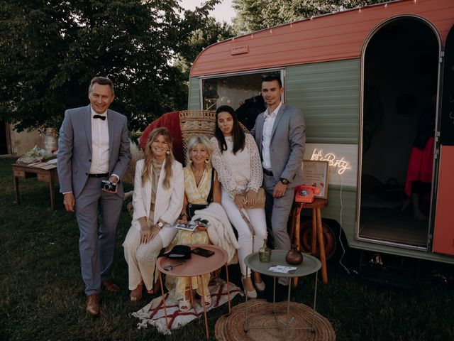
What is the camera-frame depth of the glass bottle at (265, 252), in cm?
291.4
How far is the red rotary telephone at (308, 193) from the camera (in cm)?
371.3
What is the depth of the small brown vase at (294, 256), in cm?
283.0
